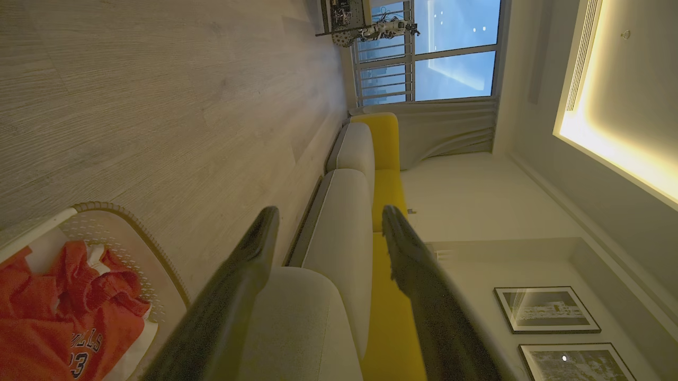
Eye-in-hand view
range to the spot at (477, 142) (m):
3.80
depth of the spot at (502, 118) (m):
3.59
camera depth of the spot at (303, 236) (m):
1.31
